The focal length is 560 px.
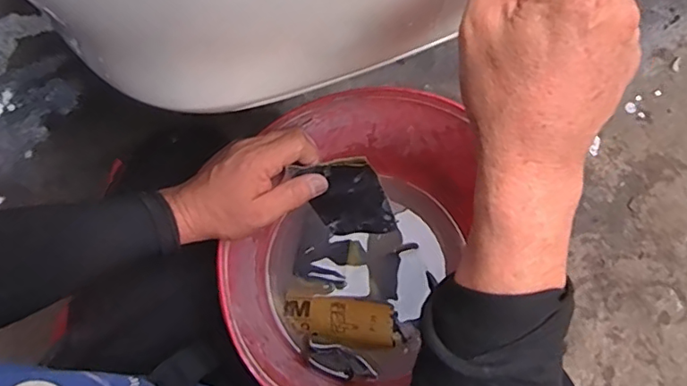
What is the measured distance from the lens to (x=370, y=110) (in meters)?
0.563

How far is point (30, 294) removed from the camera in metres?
0.402

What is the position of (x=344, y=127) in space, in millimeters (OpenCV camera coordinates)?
(1, -70, 591)

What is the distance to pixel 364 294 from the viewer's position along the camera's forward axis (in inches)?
28.11

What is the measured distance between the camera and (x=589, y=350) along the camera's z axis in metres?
0.829

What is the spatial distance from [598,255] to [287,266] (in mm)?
482

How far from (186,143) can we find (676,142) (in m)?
0.760

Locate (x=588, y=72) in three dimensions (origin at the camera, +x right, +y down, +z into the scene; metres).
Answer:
(0.108, -0.053, 0.246)

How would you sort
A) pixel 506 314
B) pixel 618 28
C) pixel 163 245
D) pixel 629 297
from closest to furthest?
pixel 618 28 < pixel 506 314 < pixel 163 245 < pixel 629 297

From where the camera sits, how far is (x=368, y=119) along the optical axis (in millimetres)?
582

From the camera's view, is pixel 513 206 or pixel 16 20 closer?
pixel 513 206

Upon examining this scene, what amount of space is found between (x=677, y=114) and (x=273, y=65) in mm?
802

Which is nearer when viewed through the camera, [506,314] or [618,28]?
[618,28]

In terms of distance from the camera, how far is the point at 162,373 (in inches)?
18.90

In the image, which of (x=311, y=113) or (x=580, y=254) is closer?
(x=311, y=113)

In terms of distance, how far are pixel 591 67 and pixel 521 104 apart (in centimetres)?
3.3

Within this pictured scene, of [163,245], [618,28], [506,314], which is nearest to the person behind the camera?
[618,28]

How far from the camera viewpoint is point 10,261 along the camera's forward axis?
1.308 ft

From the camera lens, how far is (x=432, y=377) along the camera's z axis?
317 millimetres

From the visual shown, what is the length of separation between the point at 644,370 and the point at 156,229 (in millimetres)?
748

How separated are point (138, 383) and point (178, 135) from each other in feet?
0.925

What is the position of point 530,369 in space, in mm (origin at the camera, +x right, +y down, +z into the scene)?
(95, 89, 281)

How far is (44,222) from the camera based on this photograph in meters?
0.414
